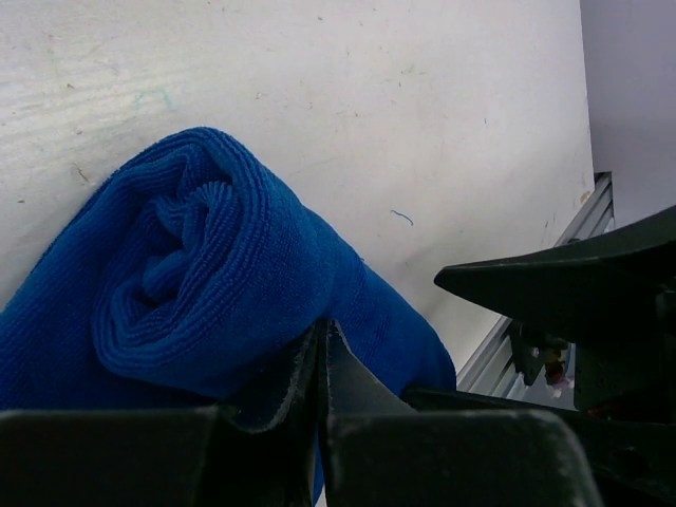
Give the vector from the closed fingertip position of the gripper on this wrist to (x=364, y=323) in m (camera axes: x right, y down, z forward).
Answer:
(0.016, 0.001, 0.009)

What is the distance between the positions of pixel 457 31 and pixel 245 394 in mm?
297

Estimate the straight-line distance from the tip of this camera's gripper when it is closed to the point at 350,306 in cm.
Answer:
1.2

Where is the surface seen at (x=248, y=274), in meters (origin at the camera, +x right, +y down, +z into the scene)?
(-0.025, 0.004, 0.105)

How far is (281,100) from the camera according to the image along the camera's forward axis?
0.596 feet

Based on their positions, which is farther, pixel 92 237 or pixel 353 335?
pixel 353 335

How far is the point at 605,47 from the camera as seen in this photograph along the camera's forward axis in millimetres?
540

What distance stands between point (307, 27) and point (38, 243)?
0.477 feet

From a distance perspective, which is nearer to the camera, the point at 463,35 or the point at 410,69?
the point at 410,69

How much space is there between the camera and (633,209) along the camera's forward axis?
0.61 meters

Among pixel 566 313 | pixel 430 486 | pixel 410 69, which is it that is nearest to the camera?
pixel 430 486

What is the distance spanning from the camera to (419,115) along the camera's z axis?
259mm

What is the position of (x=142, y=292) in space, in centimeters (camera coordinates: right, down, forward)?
(-6.0, 1.0, 12.2)

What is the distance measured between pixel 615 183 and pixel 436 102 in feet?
1.59

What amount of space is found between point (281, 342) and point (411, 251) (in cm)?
15.1

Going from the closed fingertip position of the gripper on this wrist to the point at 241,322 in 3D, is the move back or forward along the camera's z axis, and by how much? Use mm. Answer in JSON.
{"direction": "back", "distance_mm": 39}

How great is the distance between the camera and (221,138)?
0.12m

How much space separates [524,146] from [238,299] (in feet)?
1.18

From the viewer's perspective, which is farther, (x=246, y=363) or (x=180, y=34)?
(x=180, y=34)

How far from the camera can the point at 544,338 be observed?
0.40 meters

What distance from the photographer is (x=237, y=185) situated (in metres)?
0.11

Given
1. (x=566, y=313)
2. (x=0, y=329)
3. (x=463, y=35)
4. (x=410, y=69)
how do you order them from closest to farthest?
(x=0, y=329)
(x=566, y=313)
(x=410, y=69)
(x=463, y=35)

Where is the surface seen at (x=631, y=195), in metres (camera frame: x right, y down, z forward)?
(0.427, -0.091, 0.607)

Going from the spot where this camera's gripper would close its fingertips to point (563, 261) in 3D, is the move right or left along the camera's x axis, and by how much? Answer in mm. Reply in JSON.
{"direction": "right", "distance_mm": 102}

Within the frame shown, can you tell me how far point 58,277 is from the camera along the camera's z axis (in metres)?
0.12

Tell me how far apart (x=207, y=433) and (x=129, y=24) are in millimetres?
151

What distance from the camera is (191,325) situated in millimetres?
104
